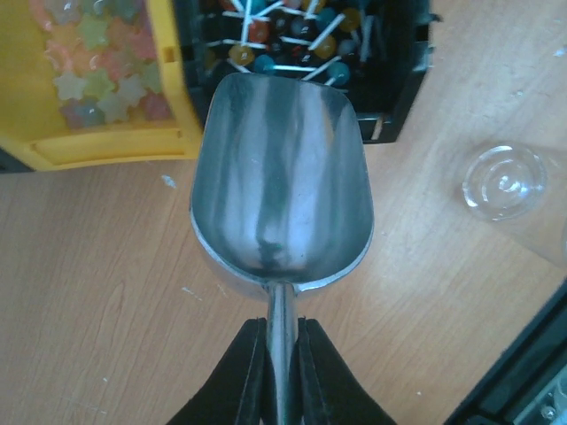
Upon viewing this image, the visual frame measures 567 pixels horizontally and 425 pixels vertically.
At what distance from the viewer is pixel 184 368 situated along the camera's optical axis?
1.040 feet

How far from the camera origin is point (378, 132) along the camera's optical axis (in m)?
0.209

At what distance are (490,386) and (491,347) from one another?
4.6 cm

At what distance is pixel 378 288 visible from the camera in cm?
28.8

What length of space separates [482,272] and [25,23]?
381 mm

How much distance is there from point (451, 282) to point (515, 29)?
0.189m

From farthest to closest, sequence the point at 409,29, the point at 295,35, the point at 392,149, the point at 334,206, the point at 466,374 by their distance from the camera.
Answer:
the point at 466,374 > the point at 392,149 > the point at 295,35 > the point at 409,29 > the point at 334,206

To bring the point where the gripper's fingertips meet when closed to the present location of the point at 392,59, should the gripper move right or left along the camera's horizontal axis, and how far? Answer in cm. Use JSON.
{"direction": "right", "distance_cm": 6.2}

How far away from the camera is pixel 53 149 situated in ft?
0.739

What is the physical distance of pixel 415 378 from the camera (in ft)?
1.029

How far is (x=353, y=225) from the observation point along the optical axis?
0.111m

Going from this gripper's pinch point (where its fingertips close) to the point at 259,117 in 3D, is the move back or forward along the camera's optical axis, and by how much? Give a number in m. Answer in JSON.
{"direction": "forward", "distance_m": 0.031}

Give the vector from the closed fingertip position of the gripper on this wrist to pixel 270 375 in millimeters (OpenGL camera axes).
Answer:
(-3, 1, 23)

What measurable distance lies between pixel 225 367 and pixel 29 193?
11.13 inches

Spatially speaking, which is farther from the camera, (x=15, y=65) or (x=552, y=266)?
(x=552, y=266)

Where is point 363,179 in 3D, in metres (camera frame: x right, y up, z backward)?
(0.029, 0.012, -0.121)

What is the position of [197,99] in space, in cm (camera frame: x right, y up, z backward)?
(-4.5, 6.2, -18.6)

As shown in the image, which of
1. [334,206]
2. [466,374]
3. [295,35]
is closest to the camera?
[334,206]

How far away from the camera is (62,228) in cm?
28.0

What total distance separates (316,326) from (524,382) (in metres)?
0.342

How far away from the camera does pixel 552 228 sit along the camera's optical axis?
270 millimetres

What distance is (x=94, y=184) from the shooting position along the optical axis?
268 millimetres

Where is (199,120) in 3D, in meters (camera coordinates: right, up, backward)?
(-0.047, 0.055, -0.203)

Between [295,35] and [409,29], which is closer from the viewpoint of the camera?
[409,29]

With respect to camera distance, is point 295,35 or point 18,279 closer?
point 295,35

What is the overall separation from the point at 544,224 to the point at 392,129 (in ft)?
0.540

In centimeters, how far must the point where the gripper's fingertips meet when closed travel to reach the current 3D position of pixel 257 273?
1.9
